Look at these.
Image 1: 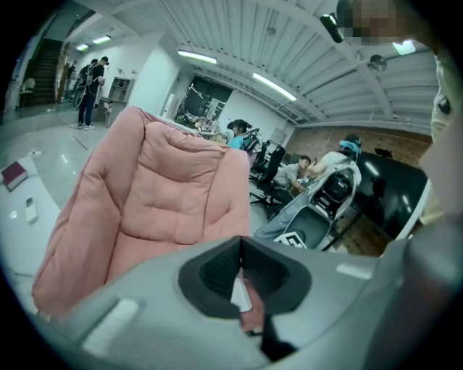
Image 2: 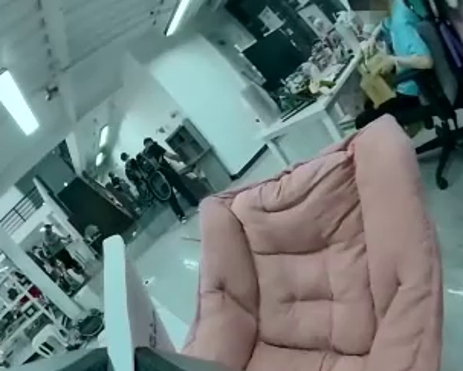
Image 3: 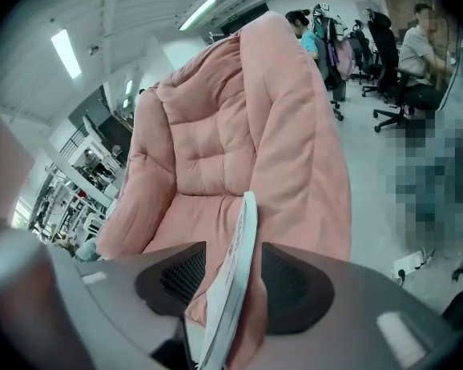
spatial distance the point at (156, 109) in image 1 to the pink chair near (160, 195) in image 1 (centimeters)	419
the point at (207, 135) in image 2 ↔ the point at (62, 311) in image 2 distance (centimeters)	377
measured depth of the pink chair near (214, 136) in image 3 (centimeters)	37
